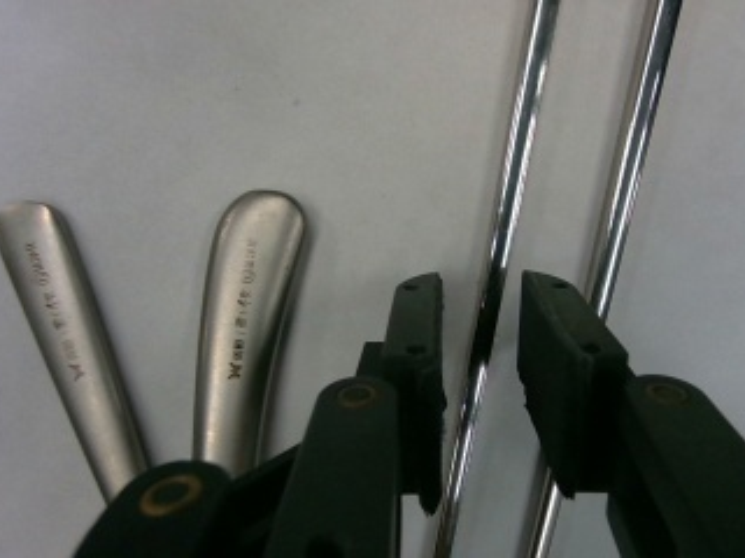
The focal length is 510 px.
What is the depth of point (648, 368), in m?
0.123
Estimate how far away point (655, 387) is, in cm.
7.0
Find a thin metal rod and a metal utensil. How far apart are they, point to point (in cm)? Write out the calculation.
Thin metal rod: pixel (513, 196), depth ~ 11.7 cm
Metal utensil: pixel (33, 238), depth ~ 10.5 cm
Difference across the image ~ 10.3 cm
Depth difference = 11.7 - 10.5 = 1.2 cm
Total distance = sqrt(difference across the image**2 + depth difference**2) = sqrt(10.3**2 + 1.2**2) = 10.4 cm
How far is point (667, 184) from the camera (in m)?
0.121
